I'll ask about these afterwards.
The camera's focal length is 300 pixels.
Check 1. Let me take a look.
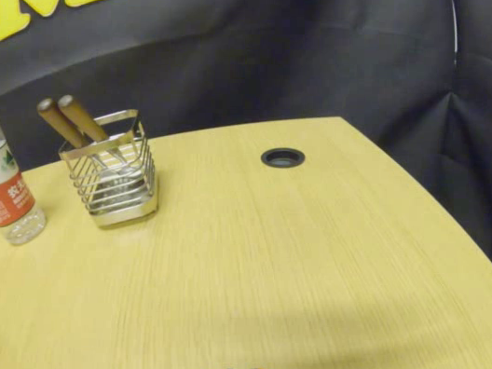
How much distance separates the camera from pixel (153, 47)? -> 21.4 inches.
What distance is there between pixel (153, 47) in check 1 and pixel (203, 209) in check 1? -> 18.1 inches.
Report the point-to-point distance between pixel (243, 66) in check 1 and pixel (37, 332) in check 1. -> 24.7 inches.
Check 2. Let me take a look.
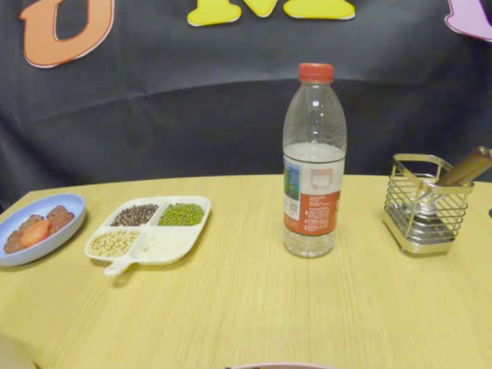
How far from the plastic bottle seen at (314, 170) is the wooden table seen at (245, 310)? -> 6.6 inches.
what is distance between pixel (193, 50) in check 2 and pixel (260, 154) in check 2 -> 12.7 inches.
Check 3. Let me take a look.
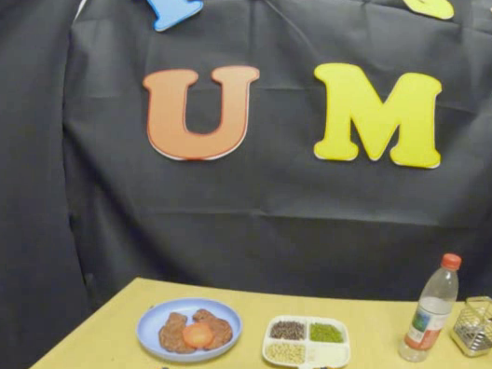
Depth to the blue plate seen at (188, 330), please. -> 19.0 inches.
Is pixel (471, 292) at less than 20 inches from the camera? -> No.
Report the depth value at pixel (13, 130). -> 23.3 inches.
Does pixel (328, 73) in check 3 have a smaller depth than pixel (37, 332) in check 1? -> No.
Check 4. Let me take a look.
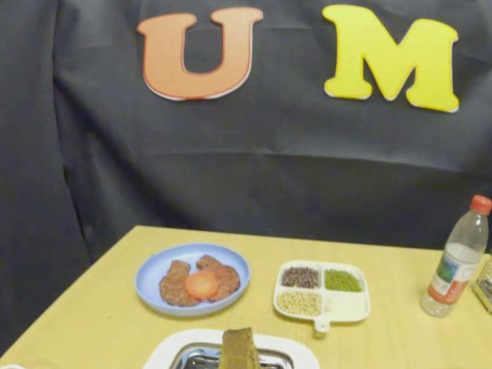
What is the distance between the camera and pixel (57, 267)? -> 27.2 inches.
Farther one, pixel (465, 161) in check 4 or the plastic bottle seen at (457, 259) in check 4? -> Pixel (465, 161) in check 4.
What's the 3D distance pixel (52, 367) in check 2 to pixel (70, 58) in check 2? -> 29.7 inches.
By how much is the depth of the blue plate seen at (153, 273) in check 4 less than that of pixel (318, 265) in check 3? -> 10.8 inches.
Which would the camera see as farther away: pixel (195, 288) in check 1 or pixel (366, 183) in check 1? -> Pixel (366, 183) in check 1.
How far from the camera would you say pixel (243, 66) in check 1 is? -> 23.8 inches.
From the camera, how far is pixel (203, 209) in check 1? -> 12.2 inches.
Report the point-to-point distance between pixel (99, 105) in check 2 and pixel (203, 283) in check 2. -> 23.0 inches.
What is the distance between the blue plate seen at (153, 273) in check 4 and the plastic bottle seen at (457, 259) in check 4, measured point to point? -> 20.5 inches.
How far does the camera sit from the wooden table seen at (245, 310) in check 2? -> 10.3 inches.
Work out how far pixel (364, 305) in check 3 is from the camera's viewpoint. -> 24.5 inches.
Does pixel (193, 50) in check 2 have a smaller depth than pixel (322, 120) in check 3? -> Yes.
